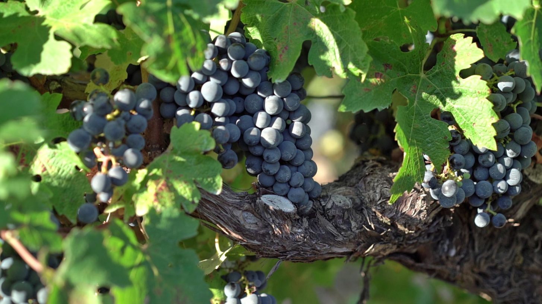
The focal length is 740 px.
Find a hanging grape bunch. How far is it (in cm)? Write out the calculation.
Location: (482, 161)
Opposite edges: (475, 223), (517, 51)
Span in pixels = sqrt((517 - 475)^2 + (223 - 51)^2) = 177 px
Physical span: about 13.0 cm
Distance = focal length * physical span / span in pixels = 740 * 13.0 / 177 = 54.4 cm
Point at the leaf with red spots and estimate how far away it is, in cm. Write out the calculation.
Location: (424, 100)
Opposite edges: (369, 47), (494, 148)
Span in pixels = sqrt((494 - 369)^2 + (148 - 47)^2) = 161 px
Physical span: about 11.4 cm
Distance = focal length * physical span / span in pixels = 740 * 11.4 / 161 = 52.4 cm
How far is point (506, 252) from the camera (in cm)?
66.8
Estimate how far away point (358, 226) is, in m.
0.568
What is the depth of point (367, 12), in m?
0.539
